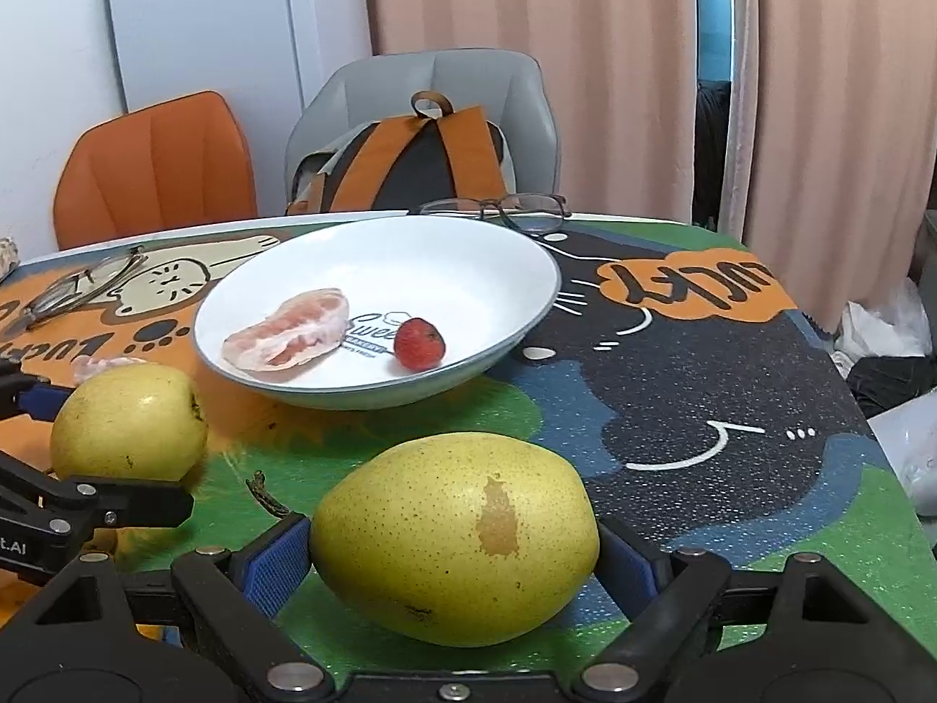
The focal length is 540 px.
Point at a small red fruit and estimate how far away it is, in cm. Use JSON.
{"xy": [420, 348], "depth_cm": 25.9}
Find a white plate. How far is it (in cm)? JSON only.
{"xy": [484, 282], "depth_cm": 32.3}
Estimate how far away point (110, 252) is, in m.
0.53
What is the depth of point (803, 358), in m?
0.27
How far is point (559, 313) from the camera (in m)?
0.32
